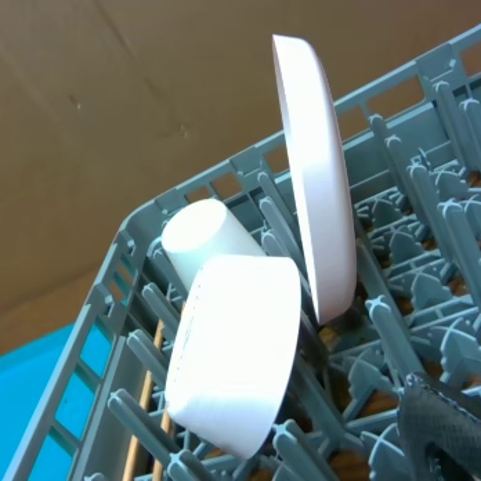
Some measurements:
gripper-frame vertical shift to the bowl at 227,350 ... 78 millimetres down
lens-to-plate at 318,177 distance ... 198 millimetres
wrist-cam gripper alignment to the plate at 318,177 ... 59 millimetres right / 10 millimetres up
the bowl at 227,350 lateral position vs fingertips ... 22 millimetres right
